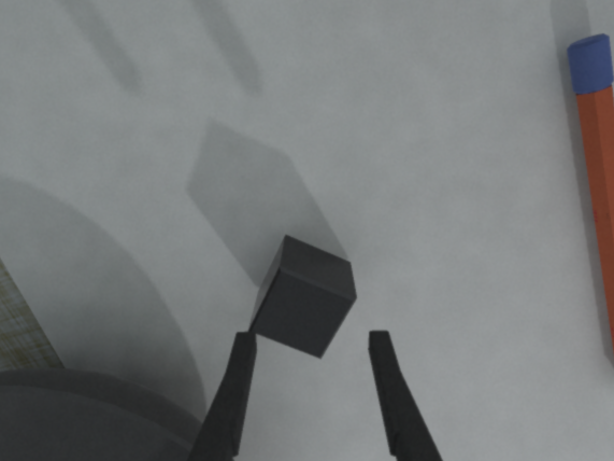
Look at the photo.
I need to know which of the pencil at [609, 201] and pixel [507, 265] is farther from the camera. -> pixel [507, 265]
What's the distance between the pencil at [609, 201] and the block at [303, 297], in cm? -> 10.5
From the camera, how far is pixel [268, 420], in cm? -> 18.2
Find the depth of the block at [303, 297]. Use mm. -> 124
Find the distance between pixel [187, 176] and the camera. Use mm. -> 138
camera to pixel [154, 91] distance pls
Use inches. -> 5.0
